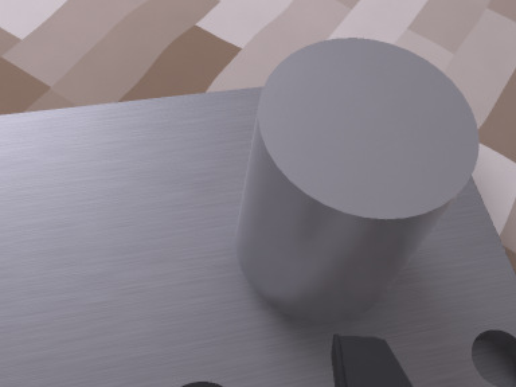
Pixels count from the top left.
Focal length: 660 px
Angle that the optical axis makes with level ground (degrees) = 59
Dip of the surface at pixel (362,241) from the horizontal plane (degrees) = 90
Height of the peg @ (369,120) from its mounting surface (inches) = 2.5
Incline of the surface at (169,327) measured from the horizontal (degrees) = 0
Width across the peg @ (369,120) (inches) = 2.0
